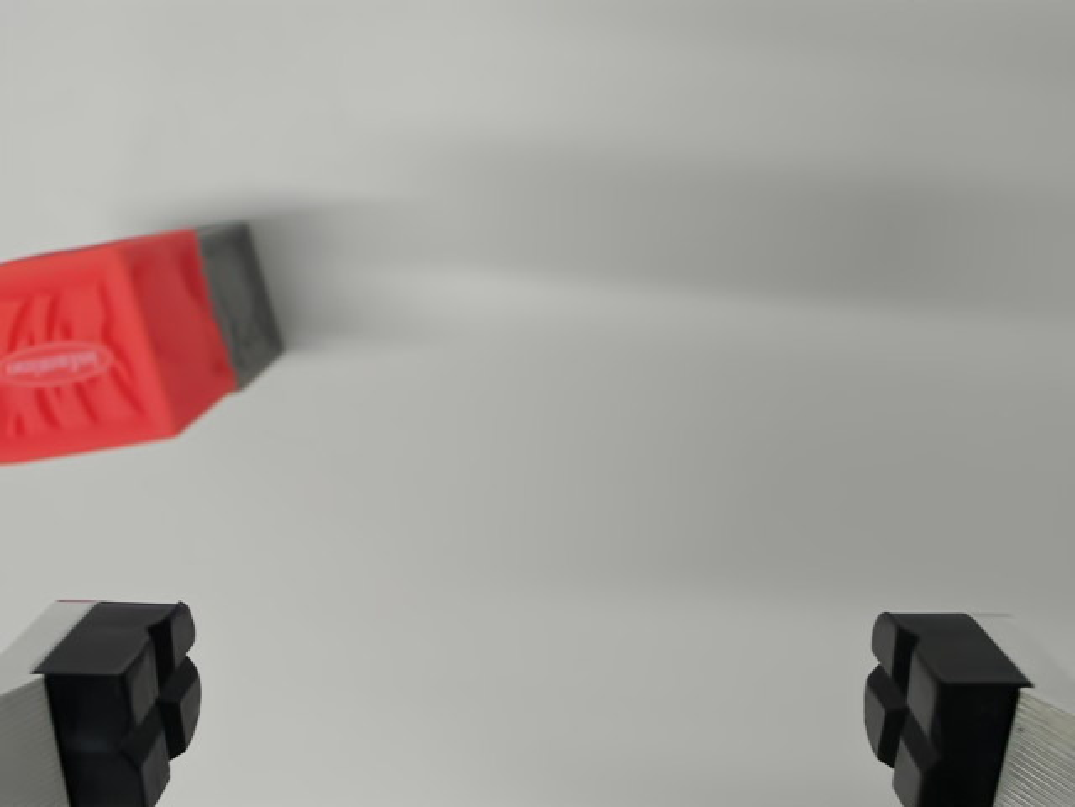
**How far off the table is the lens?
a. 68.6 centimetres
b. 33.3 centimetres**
b

